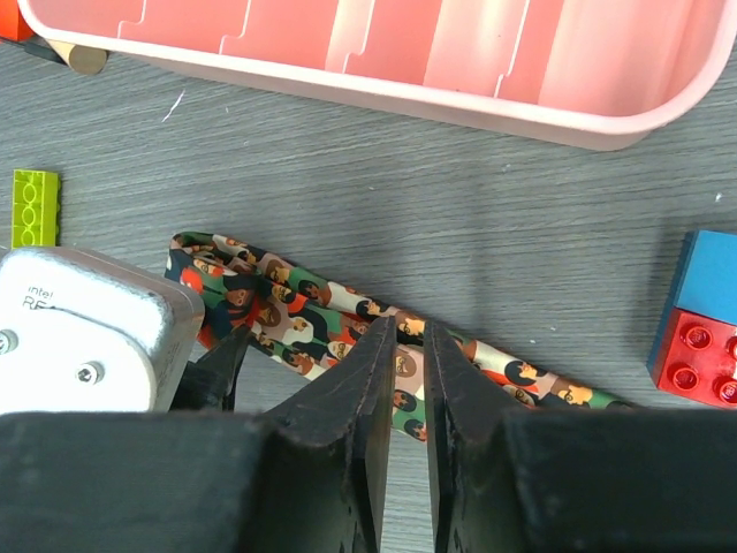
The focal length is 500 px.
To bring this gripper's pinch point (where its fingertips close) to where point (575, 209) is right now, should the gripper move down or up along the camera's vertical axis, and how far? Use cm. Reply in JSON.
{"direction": "up", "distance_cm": 4.9}

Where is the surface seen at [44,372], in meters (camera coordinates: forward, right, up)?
(0.118, -0.072, -0.022)

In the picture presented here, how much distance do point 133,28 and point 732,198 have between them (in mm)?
280

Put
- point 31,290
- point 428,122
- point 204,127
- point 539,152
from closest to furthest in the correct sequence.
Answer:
point 31,290
point 539,152
point 428,122
point 204,127

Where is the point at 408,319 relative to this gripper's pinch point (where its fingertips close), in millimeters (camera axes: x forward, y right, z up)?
(105, 9, -5)

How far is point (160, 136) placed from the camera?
33.4cm

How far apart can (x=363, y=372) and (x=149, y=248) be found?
0.924 ft

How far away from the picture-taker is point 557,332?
23.3 centimetres

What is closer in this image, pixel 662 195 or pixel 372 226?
pixel 662 195

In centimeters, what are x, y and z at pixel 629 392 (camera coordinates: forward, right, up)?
(22.0, 12.1, -5.4)

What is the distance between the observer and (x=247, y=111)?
304 millimetres

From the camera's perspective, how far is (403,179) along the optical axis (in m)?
0.263

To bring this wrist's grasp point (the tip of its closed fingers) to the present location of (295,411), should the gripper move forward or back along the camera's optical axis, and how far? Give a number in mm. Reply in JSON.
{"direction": "back", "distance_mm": 65}

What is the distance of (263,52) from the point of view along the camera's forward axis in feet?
0.755

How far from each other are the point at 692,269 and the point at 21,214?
1.388 feet

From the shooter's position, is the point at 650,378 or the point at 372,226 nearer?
the point at 650,378

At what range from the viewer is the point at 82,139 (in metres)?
0.364

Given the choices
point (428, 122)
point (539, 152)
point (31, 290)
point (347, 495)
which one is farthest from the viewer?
point (428, 122)

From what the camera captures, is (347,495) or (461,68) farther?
(461,68)

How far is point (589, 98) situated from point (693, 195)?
6.4 centimetres

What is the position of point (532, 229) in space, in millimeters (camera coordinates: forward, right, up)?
(236, 80, 23)

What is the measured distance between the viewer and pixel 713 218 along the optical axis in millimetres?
202

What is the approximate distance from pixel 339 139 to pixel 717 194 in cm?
18.8

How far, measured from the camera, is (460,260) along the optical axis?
25.2cm

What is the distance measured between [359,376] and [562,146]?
17.7cm

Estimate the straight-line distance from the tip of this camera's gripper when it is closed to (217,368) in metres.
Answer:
0.104

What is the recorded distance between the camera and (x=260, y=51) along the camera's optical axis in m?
0.229
